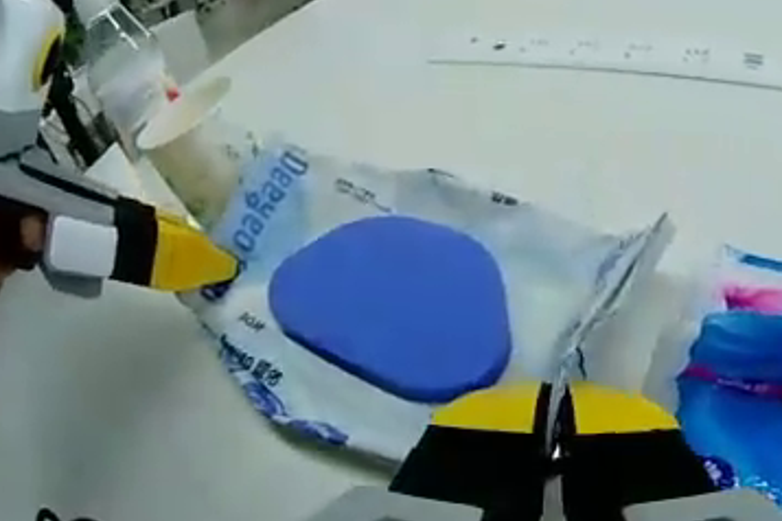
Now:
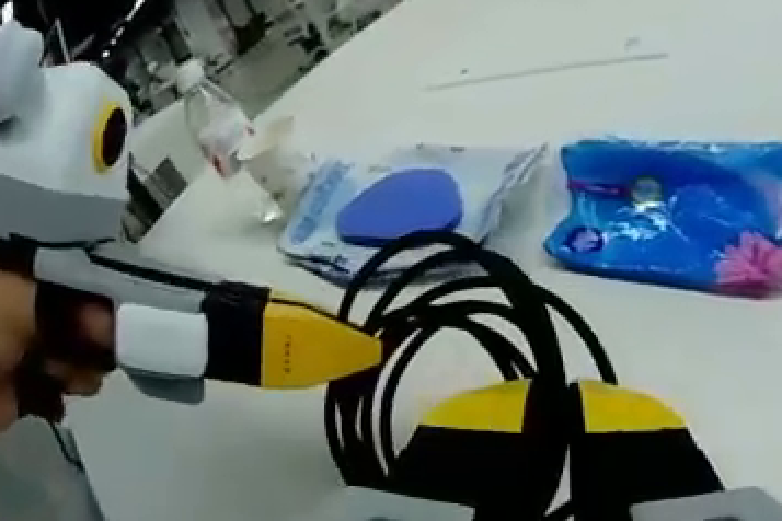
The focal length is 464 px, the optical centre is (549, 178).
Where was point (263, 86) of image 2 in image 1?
[254, 21]
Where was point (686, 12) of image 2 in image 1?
out of view
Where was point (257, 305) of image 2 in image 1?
moved
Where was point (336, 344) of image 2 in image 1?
moved
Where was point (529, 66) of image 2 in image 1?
[597, 60]
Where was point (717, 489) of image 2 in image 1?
on the gripper
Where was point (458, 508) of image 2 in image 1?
on the gripper
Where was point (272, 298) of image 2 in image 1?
moved
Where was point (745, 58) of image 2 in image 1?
out of view
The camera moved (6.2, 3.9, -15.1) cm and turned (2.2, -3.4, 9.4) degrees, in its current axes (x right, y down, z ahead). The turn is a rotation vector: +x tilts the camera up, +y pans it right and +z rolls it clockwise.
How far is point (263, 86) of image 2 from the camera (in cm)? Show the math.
Same point in image 1: (254, 21)
Lens distortion: too large to triangulate
Estimated depth ~ 419.8 cm
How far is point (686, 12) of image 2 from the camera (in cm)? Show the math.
Same point in image 1: out of view, so can't triangulate
Estimated depth ~ 47.6 cm
